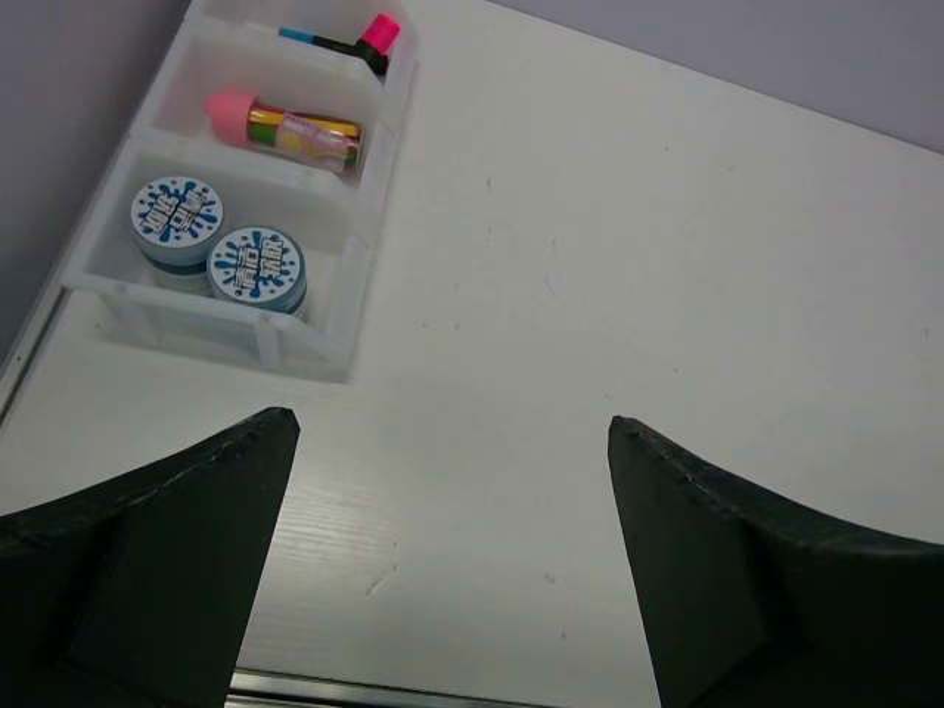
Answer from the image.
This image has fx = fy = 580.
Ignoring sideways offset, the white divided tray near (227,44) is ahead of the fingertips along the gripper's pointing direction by 397 millimetres.
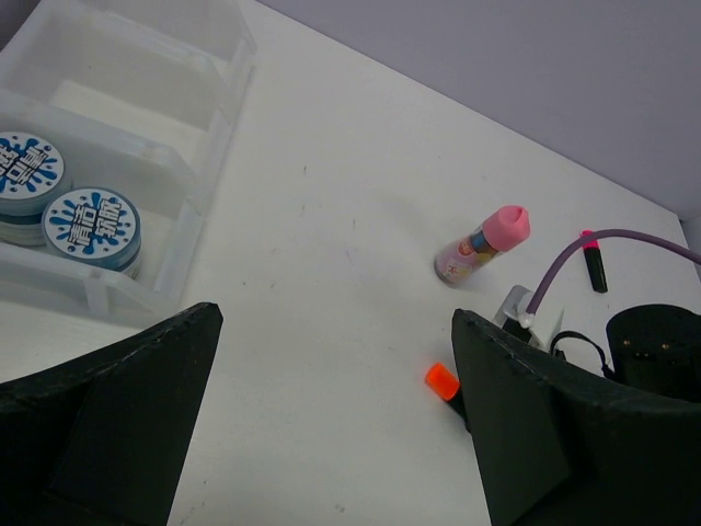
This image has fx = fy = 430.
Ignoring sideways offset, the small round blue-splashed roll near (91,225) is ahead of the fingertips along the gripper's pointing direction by 139 millimetres.
